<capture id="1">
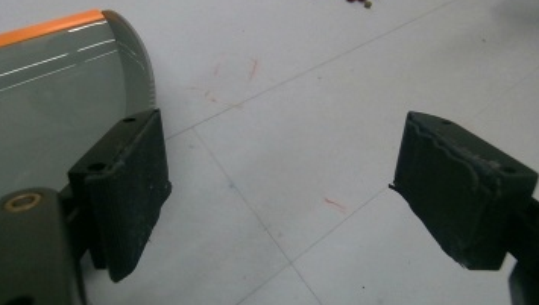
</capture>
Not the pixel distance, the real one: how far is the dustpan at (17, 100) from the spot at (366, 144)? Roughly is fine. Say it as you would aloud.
Twenty centimetres
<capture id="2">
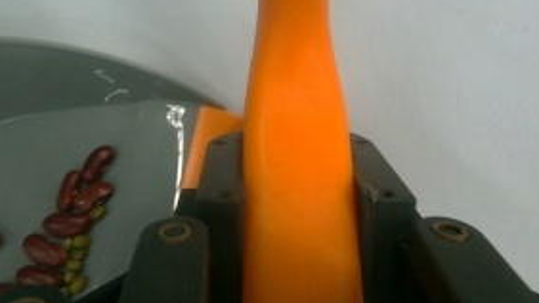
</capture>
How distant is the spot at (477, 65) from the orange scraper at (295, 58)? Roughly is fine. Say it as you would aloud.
Ten centimetres
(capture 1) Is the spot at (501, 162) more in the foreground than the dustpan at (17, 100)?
Yes
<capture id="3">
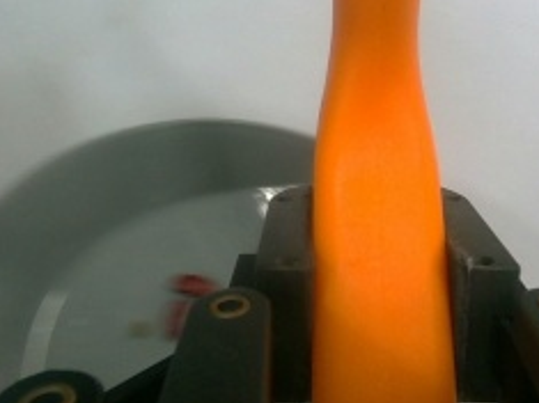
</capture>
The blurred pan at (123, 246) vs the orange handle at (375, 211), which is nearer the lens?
The orange handle
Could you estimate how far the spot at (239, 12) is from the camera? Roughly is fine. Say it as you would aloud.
Twenty-six centimetres
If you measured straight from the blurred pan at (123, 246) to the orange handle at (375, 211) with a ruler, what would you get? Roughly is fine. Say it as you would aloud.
Sixteen centimetres
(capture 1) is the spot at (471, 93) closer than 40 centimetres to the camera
Yes
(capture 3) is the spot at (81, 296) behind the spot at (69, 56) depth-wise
No
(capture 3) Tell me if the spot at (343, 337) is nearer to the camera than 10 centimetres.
Yes
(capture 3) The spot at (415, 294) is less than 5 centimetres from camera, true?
No
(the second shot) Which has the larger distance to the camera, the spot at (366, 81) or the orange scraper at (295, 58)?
The spot at (366, 81)
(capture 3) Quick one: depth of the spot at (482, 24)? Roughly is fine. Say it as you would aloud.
Twenty-three centimetres
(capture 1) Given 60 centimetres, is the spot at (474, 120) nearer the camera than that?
Yes
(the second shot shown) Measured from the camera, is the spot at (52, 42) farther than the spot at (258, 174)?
Yes
